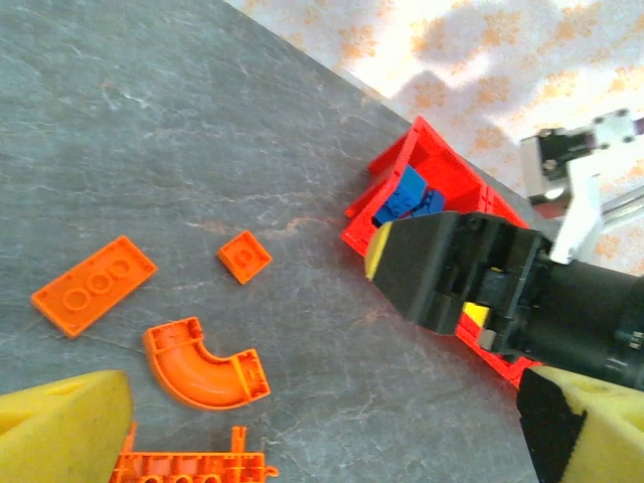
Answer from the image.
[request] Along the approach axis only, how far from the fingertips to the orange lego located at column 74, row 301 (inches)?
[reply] around 4.7 inches
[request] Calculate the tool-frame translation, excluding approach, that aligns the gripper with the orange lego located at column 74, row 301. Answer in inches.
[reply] left 5.7 inches / down 2.3 inches
